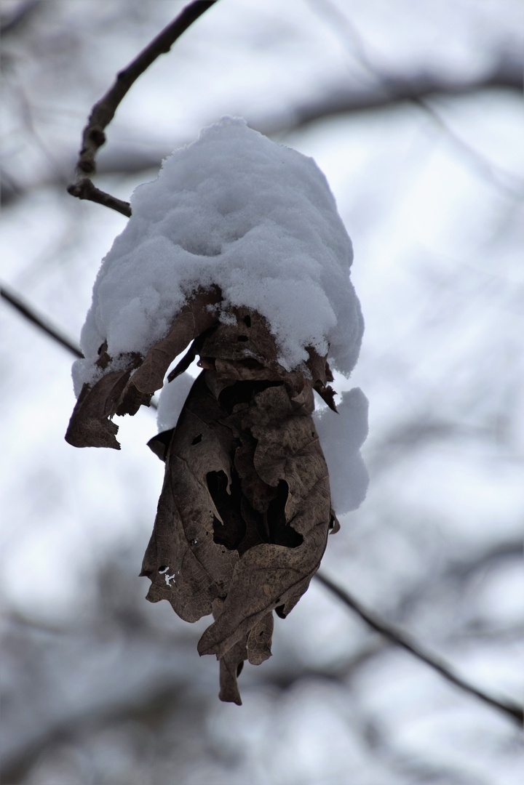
Operator: If I'm looking through this camera, how far away is the snow clump at (x=231, y=248)? Report lengths in centimetres. Just the number.
Robot: 23
Operator: Camera distance of the withered leaf cluster at (x=226, y=477)? Report lengths in centimetres. Just the number.
Robot: 23
Operator: What is the depth value of the surface at (x=196, y=460)? Report lengths in centimetres. Just the number.
Robot: 22
Operator: From this vantage point, how far off is the surface at (x=201, y=327)? Report lengths in centimetres. Just the number.
Robot: 22
